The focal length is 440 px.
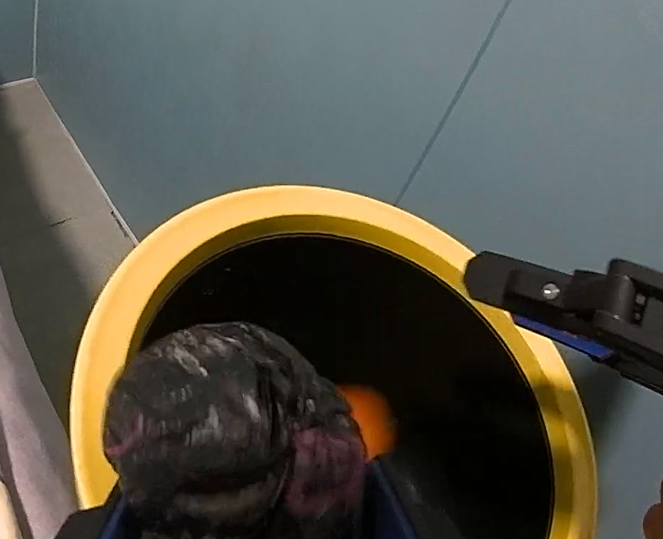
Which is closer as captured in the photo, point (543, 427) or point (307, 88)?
point (543, 427)

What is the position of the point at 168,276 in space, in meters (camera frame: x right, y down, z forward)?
(-0.070, 0.002, 0.182)

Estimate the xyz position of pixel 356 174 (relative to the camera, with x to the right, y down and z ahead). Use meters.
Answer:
(0.026, -0.094, 0.426)

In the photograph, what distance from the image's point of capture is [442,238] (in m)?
0.28

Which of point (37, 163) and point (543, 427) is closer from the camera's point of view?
point (543, 427)

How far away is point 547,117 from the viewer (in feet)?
0.92

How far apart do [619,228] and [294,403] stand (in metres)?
0.28

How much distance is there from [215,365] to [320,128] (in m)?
0.39

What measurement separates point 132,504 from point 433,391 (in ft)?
0.82

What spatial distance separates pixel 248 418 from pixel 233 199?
157 millimetres

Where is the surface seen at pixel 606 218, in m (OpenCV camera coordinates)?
(0.196, -0.046, 0.267)

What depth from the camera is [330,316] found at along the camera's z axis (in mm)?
292

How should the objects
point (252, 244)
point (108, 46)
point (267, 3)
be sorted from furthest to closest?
point (108, 46)
point (267, 3)
point (252, 244)

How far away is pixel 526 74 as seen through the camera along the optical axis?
0.919ft

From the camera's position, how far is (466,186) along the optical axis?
34.6 cm

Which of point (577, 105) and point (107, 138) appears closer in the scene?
point (577, 105)

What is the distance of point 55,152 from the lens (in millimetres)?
1007

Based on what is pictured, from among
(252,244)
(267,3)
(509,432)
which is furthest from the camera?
(267,3)

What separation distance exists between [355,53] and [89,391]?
37.0 cm

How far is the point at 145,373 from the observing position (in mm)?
86

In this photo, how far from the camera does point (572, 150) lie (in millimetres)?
274

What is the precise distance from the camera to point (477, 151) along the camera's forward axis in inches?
12.99

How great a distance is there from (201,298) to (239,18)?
16.56 inches
